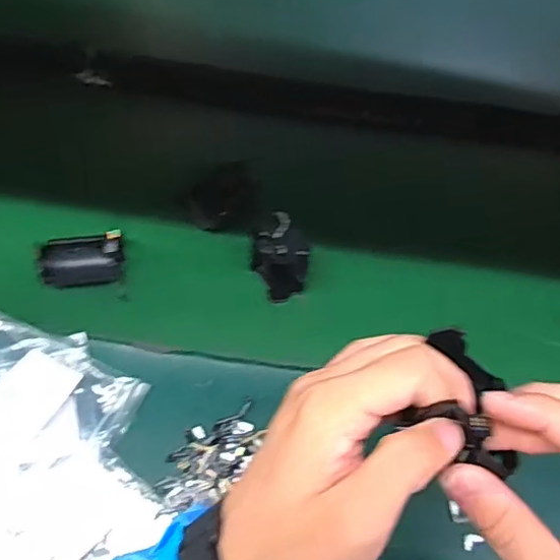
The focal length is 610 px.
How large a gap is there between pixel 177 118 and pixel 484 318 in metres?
0.46

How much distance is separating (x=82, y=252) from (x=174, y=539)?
0.33 metres

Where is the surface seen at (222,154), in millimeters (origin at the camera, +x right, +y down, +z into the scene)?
(-70, -154, 800)

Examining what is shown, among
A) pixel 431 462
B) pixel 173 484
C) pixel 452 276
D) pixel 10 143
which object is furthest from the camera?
pixel 10 143

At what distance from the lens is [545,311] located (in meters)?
0.54

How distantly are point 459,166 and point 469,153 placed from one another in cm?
1.7

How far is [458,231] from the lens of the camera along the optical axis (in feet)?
2.44

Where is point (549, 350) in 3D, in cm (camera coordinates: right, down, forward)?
(25.0, 6.5, 53.9)

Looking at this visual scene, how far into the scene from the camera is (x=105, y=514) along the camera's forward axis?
1.517 ft

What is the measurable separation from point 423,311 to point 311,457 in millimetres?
365

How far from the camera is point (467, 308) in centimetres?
56.4

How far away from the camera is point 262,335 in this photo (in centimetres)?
58.4

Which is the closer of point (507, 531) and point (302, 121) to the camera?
point (507, 531)

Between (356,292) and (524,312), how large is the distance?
0.16m

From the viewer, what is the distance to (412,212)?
75.5cm

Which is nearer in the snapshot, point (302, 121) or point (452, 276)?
point (452, 276)

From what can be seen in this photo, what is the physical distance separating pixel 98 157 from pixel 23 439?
0.40 metres

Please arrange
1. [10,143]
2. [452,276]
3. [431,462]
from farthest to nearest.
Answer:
[10,143] → [452,276] → [431,462]

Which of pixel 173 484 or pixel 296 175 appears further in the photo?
pixel 296 175

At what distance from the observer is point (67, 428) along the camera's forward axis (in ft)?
1.61

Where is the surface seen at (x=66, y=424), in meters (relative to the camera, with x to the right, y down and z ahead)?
(-0.171, 0.118, 0.492)

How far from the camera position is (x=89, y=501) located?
46.6 cm

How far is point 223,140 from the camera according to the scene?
2.610ft
